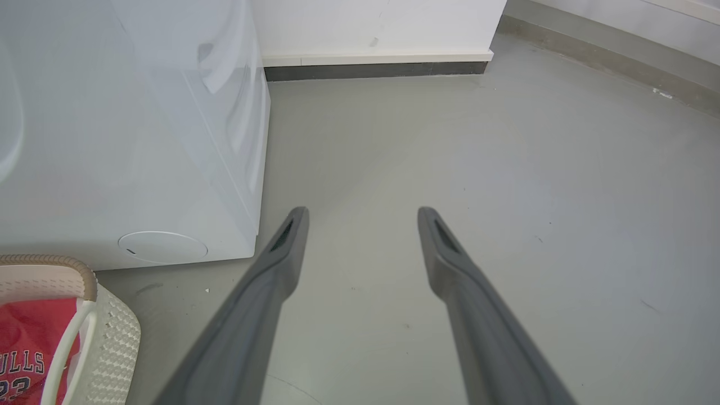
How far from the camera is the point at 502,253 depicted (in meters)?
0.501

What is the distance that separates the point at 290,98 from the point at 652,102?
3.673ft

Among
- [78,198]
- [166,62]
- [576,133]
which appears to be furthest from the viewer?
[576,133]

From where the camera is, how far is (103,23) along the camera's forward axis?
0.173 metres

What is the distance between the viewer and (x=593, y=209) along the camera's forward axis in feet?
1.844

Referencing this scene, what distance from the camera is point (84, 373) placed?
10.46 inches

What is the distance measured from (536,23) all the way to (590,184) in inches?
30.35

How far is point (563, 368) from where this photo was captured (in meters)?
0.389

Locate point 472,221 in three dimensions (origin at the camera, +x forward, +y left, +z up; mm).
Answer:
(543, -226, -42)

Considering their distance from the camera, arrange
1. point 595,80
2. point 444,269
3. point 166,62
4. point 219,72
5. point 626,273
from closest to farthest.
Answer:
point 444,269, point 166,62, point 219,72, point 626,273, point 595,80

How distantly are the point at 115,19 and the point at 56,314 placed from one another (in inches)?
15.08

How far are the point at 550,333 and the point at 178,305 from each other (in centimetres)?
58.7

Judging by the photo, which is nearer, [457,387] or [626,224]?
[457,387]

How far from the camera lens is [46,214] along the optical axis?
0.306m

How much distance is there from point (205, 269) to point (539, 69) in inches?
44.39

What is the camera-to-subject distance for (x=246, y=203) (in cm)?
43.0

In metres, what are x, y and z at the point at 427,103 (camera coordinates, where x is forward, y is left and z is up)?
(0.782, -0.197, 0.273)

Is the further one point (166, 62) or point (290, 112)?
point (290, 112)

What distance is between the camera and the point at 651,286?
18.20 inches

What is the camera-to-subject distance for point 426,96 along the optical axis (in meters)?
0.798

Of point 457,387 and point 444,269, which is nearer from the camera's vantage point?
point 444,269

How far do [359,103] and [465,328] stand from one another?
766 millimetres

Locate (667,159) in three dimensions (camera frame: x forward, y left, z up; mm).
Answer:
(662, -787, 102)
